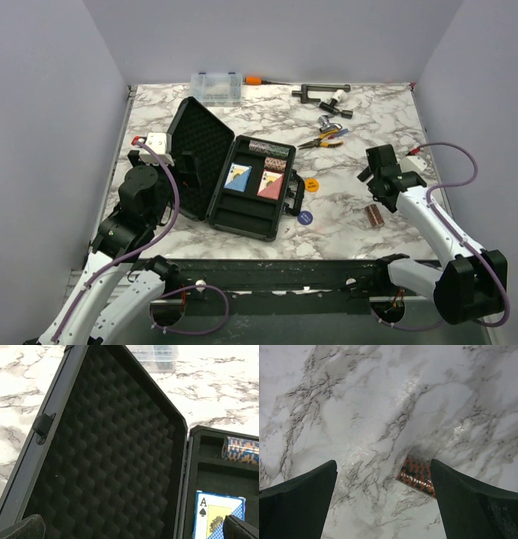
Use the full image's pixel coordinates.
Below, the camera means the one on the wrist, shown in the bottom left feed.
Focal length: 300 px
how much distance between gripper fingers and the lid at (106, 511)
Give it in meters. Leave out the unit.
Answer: 0.182
